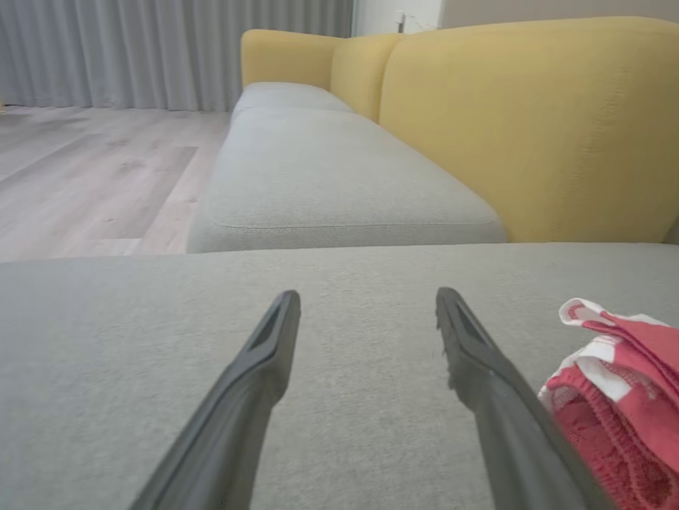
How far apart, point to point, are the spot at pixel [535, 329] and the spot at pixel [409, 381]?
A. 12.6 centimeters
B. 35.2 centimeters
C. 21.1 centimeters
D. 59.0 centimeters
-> A
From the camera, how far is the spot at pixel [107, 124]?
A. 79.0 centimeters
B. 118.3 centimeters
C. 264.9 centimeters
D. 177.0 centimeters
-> C
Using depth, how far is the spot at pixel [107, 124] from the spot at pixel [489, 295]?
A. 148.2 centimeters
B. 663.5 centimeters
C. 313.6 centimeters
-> C
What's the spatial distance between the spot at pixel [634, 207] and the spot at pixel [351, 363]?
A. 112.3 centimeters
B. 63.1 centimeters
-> B
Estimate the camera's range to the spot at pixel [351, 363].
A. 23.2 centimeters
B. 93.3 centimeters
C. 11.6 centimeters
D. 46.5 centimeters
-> A
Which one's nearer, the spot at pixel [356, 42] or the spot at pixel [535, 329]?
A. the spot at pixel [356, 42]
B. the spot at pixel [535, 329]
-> B
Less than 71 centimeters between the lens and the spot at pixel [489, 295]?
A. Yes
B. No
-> A
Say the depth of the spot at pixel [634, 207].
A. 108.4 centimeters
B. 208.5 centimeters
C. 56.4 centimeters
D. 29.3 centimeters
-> C
